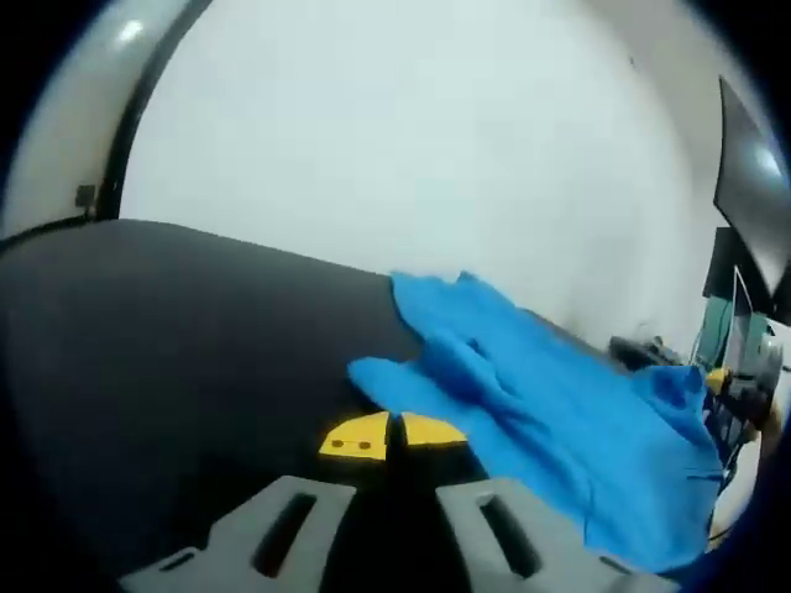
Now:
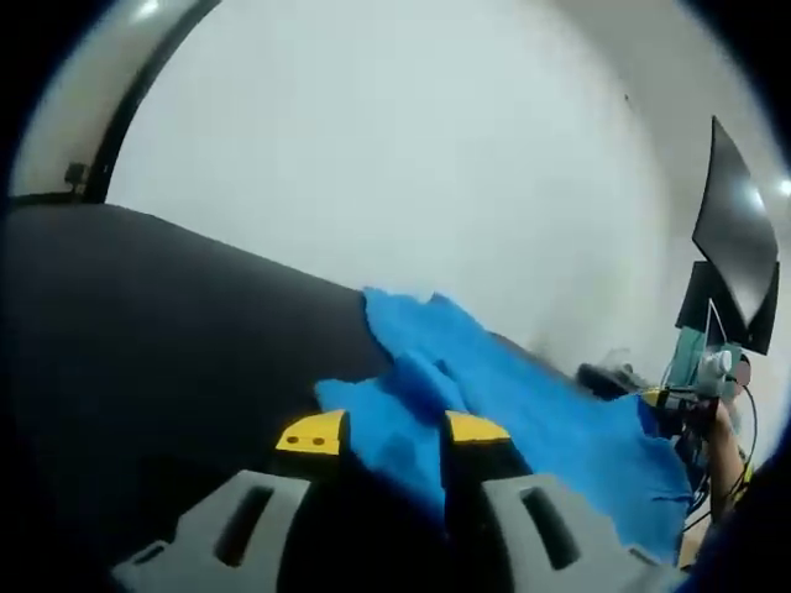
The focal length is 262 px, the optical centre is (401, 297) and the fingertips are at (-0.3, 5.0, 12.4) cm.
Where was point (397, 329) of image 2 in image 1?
[426, 311]
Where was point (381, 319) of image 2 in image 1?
[409, 302]
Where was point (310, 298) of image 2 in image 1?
[337, 286]
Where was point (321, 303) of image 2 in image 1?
[348, 290]
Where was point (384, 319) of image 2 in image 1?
[413, 302]
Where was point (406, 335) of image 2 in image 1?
[435, 316]
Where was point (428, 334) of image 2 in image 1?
[458, 314]
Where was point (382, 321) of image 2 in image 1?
[411, 304]
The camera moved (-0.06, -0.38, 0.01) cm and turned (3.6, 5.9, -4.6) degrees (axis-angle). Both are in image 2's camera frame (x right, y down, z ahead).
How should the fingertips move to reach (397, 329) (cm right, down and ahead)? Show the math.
In image 1: (426, 311)
Lens distortion: small
With the camera's turn undone = (426, 311) rotated by (-3.6, -5.9, 4.6) degrees = (397, 328)
Parallax in y = 328 - 329 = -1 px, too small to triangulate
Estimated depth ~ 36.1 cm
Right of the camera = (x - centre x) * depth / focal length = (397 - 401) * 36.1 / 262 = -0.6 cm
Down from the camera = (y - centre y) * depth / focal length = (329 - 297) * 36.1 / 262 = 4.4 cm
From the fingertips = (right, down, depth) - fingertips = (-0.6, 4.4, 36.1) - (-0.3, 5.0, 12.4) = (-0.3, -0.6, 23.7) cm
If I closed now, would that point be between the fingertips? no
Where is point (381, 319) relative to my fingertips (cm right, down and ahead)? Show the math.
In image 1: (409, 302)
Lens distortion: small
With the camera's turn undone = (409, 302) rotated by (-3.6, -5.9, 4.6) degrees = (381, 318)
Parallax in y = 318 - 319 = -1 px, too small to triangulate
Estimated depth ~ 37.7 cm
Right of the camera = (x - centre x) * depth / focal length = (381 - 401) * 37.7 / 262 = -2.9 cm
Down from the camera = (y - centre y) * depth / focal length = (319 - 297) * 37.7 / 262 = 3.2 cm
From the fingertips = (right, down, depth) - fingertips = (-2.9, 3.2, 37.7) - (-0.3, 5.0, 12.4) = (-2.6, -1.8, 25.3) cm
If I closed now, would that point be between the fingertips? no
